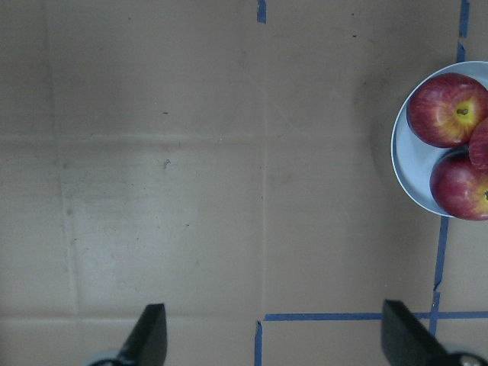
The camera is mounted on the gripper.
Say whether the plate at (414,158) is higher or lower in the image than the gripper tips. In the image, the plate at (414,158) appears higher than the gripper tips.
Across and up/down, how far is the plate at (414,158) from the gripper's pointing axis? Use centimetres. You'd move 19.3 cm to the right and 6.3 cm up.
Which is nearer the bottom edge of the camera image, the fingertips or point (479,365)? Point (479,365) is nearer the bottom of the camera image than the fingertips.
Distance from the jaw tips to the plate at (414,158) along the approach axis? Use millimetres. Still 277 mm.
